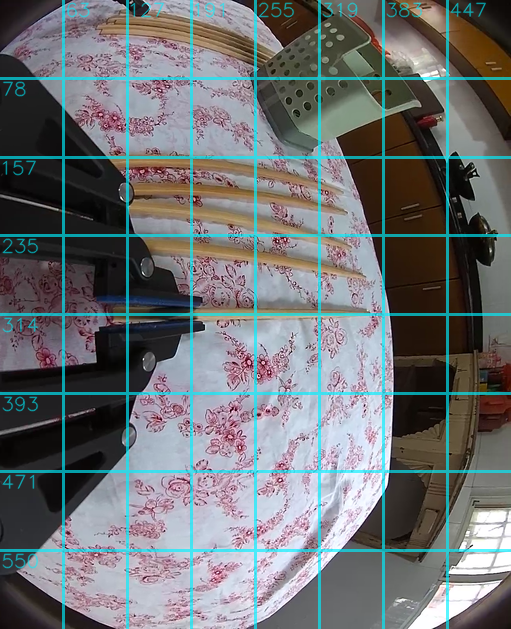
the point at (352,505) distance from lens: 25.7 cm
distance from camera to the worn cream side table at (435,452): 45.2 cm
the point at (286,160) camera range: 19.6 cm
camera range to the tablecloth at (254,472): 14.8 cm
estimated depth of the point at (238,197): 15.5 cm
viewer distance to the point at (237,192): 15.2 cm
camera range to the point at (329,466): 21.2 cm
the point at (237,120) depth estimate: 16.1 cm
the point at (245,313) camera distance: 15.0 cm
